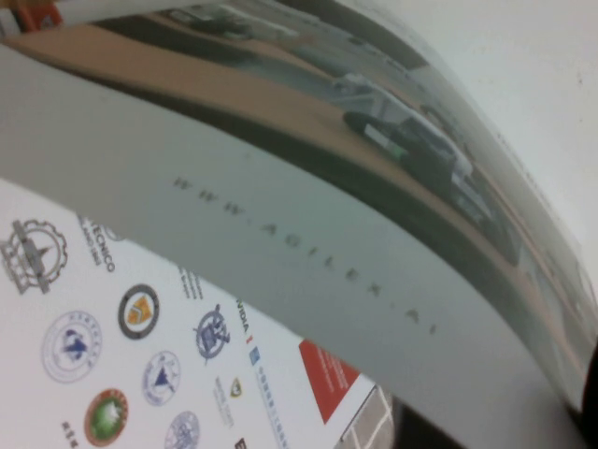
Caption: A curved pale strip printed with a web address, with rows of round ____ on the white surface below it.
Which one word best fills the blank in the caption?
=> logos
i need the depth for the point at x=173, y=415
Roughly is fine.
=> 21 cm
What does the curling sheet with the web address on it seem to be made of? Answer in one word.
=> paper
From this vantage point, how far off is the point at x=586, y=239? Roughly is fine.
=> 33 cm
Between the point at x=130, y=344 and the red square at x=327, y=379, which is nearer the lens?
=> The point at x=130, y=344
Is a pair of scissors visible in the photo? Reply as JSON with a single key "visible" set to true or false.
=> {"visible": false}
Give me the range from the camera to the point at x=98, y=299. Roughly is fine.
=> 18 cm
